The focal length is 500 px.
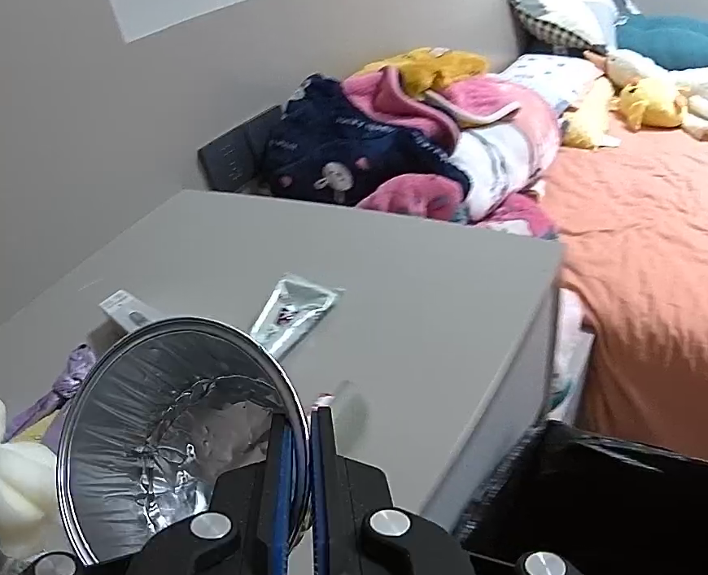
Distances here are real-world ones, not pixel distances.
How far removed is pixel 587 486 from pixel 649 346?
0.455 meters

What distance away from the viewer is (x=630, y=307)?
2.316 feet

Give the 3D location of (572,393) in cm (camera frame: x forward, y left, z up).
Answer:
(64.2, -30.8, -14.4)

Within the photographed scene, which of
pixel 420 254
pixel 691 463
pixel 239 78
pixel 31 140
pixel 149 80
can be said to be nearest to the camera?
pixel 691 463

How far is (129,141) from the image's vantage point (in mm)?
570

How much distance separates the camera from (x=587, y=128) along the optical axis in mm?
1149

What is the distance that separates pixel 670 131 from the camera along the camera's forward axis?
1126 millimetres

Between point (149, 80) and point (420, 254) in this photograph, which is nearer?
point (420, 254)

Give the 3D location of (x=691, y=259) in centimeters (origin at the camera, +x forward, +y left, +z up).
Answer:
(74.5, -60.6, 5.4)

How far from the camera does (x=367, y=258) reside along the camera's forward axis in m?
0.418

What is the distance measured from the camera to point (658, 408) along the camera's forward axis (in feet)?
2.251

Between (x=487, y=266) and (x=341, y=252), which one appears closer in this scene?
(x=487, y=266)

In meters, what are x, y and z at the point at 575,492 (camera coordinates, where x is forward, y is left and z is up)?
(0.334, -0.174, -0.154)

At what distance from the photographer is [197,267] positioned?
1.532 feet

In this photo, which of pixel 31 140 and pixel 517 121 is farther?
pixel 517 121

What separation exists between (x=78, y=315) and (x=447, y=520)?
15.48 inches

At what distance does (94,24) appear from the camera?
1.588 feet

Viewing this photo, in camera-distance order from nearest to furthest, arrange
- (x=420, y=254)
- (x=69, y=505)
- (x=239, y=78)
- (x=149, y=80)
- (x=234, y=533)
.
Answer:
1. (x=234, y=533)
2. (x=69, y=505)
3. (x=420, y=254)
4. (x=149, y=80)
5. (x=239, y=78)

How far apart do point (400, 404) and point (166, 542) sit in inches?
9.02

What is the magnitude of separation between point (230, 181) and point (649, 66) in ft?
4.365

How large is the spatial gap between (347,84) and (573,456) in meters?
0.572

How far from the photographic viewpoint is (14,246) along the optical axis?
18.62 inches

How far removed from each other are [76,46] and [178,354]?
531 millimetres
